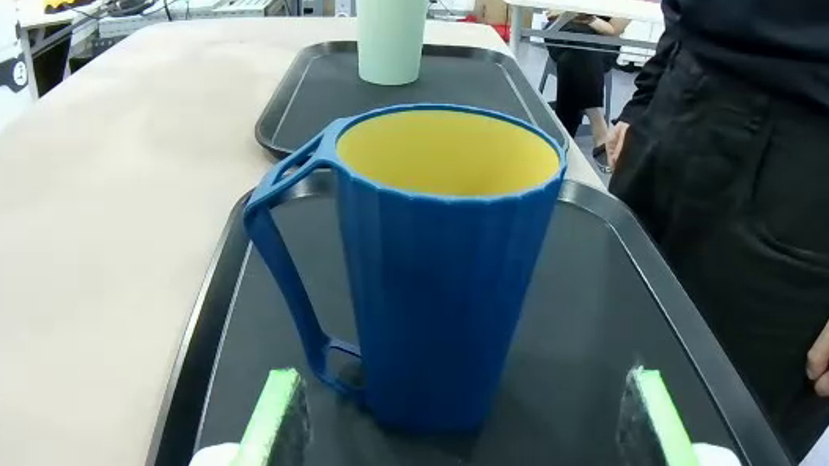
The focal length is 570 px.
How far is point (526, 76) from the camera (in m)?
0.62
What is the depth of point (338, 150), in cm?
18.0
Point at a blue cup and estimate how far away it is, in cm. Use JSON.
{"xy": [450, 252], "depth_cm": 16.5}
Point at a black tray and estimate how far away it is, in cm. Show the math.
Position in the image: (321, 88)
Edges: (271, 100), (537, 92)
Size in pixels = sqrt((537 - 271)^2 + (100 - 92)^2) = 266 px
Real size: about 27.2 cm
Distance = focal length * real size / size in pixels = 570 * 27.2 / 266 = 58.3 cm
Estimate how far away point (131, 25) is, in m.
1.56
